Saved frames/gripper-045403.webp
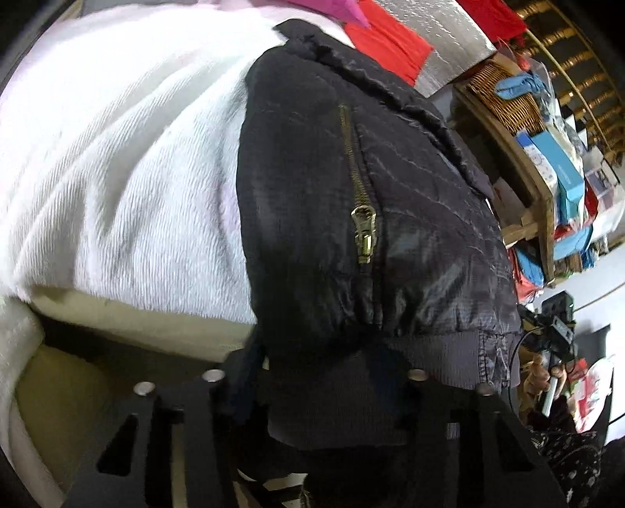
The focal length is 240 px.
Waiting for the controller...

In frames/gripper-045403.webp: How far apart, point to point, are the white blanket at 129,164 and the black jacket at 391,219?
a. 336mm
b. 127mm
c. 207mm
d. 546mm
b
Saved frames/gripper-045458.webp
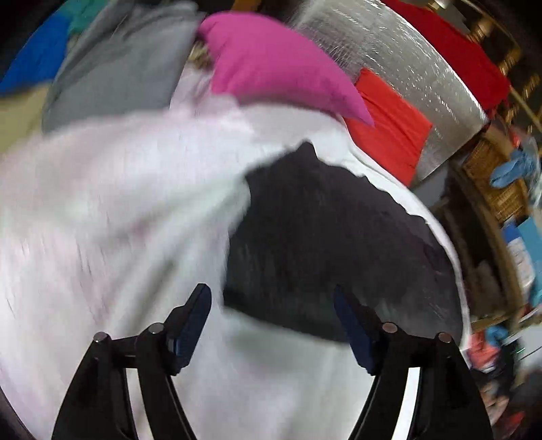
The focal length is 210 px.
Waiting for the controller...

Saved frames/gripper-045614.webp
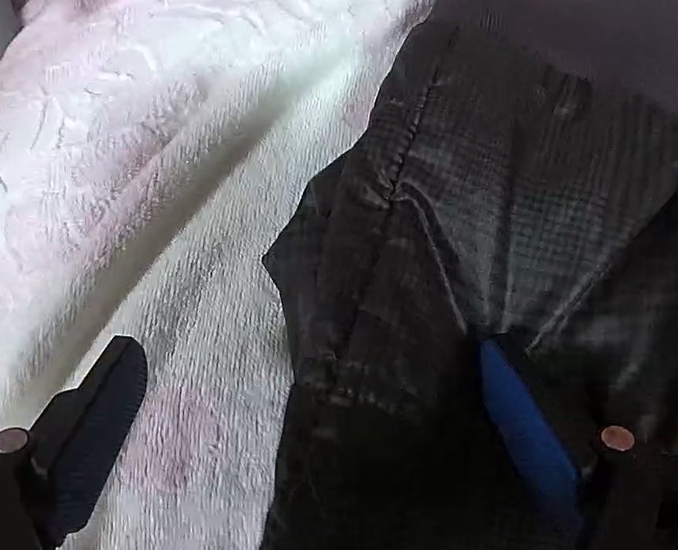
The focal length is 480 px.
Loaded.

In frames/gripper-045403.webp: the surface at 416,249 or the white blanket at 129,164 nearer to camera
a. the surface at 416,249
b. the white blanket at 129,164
b
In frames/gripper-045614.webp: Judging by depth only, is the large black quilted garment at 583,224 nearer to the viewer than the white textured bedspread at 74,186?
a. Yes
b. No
a
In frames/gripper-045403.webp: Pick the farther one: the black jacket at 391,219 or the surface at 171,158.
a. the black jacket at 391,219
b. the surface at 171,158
a
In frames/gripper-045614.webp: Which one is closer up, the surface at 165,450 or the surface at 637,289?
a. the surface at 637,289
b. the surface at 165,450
a
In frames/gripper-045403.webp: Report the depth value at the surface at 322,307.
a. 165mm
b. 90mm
b
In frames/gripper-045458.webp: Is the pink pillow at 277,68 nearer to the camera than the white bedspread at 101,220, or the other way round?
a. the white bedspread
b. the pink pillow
a
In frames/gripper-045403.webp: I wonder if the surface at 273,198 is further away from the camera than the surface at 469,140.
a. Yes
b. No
b
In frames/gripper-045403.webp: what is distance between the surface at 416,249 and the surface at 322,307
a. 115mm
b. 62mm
b
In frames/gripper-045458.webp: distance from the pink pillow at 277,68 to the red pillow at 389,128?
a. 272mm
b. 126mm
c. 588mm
c
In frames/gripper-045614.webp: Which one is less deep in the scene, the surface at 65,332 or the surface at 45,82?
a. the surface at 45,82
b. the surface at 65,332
b
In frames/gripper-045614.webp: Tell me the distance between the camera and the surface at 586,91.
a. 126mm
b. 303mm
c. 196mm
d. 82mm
a
